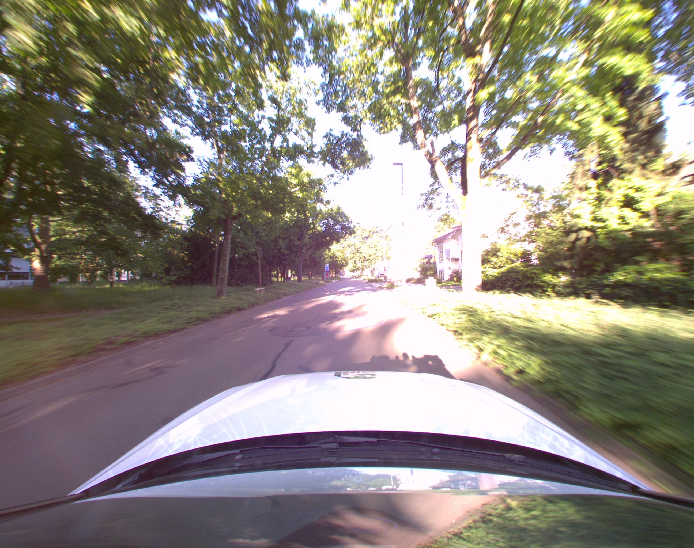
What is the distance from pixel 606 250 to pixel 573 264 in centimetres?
99

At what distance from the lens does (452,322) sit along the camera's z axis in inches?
242

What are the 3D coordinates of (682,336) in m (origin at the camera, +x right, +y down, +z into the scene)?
(3.22, 0.62, 2.53)

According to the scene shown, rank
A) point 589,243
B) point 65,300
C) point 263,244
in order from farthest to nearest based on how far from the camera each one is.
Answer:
point 263,244, point 65,300, point 589,243

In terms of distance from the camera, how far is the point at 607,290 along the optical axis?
25.2 ft

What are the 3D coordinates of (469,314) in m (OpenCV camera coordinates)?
(2.58, 0.92, 5.69)

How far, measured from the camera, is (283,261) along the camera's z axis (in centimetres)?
3735

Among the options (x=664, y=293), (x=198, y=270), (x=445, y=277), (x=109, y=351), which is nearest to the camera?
(x=109, y=351)

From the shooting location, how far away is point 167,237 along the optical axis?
63.7ft

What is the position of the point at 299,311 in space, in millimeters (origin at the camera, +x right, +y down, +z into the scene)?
(-2250, 1641, 11195)

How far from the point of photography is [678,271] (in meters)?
6.71

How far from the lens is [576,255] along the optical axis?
355 inches

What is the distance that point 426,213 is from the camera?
575 inches

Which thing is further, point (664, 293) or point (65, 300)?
point (65, 300)

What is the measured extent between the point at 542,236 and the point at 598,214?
205cm

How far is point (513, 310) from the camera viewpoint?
495 centimetres

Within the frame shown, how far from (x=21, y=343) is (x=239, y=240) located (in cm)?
2172

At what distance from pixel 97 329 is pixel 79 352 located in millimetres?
1752

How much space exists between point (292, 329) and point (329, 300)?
7.87 metres

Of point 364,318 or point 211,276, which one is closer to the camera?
point 364,318

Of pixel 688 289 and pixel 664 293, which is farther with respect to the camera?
pixel 664 293

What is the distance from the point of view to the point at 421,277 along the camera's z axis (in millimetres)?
35314

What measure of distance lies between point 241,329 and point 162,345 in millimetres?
1988
